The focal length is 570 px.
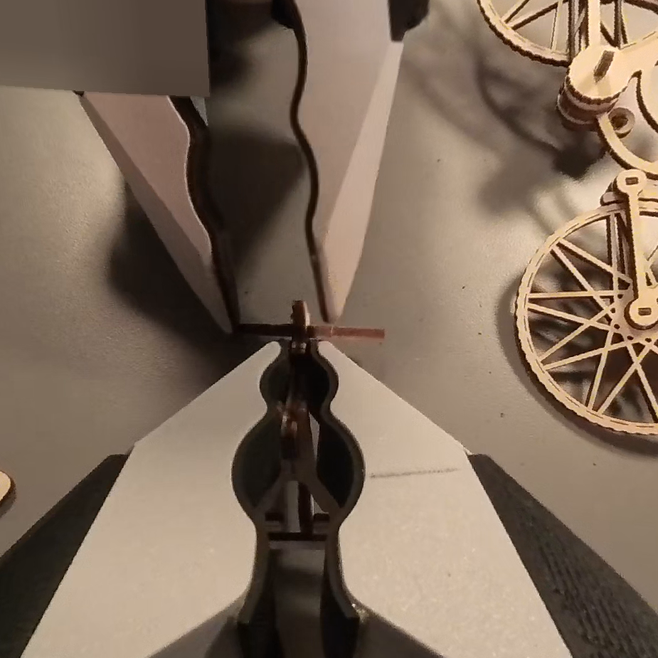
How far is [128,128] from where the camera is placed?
0.135 metres

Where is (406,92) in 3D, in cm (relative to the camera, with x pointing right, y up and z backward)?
(2.5, 7.7, -20.7)

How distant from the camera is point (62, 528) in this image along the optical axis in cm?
7.8

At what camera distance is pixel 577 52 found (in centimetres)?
19.0

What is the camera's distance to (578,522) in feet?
0.490

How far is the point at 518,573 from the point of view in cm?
7.3

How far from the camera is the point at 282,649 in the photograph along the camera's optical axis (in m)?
0.127

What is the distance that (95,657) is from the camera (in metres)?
0.060

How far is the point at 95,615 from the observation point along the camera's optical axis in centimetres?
6.5

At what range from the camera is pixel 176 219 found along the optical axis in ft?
0.460

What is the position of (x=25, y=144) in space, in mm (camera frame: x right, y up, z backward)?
(-95, 55, -181)

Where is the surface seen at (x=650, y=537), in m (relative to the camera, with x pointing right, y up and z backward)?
(0.084, -0.056, -0.150)
